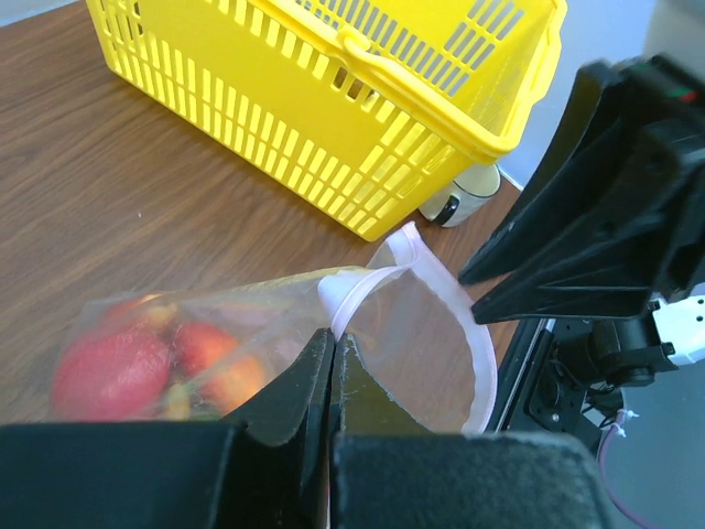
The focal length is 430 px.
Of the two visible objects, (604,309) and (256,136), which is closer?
(604,309)

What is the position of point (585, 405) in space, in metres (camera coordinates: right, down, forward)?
(0.295, 0.179, 0.556)

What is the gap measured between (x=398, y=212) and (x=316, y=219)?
11.6 centimetres

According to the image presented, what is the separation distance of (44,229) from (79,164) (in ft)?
0.268

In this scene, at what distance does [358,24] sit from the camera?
0.600m

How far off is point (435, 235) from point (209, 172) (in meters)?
0.300

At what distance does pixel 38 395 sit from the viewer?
1.150 ft

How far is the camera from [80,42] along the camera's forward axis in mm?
503

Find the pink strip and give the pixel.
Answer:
(481,359)

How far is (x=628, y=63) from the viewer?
0.176m

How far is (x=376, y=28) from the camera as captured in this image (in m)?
0.593

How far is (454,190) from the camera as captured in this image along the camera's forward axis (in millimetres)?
522

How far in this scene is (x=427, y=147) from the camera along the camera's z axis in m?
0.363

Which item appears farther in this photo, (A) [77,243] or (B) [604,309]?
(A) [77,243]

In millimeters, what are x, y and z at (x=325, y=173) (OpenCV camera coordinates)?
(-36, -101, 459)

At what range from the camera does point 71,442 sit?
33mm

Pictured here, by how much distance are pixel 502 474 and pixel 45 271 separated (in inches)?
18.35

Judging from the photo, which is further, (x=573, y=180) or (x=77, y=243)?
(x=77, y=243)
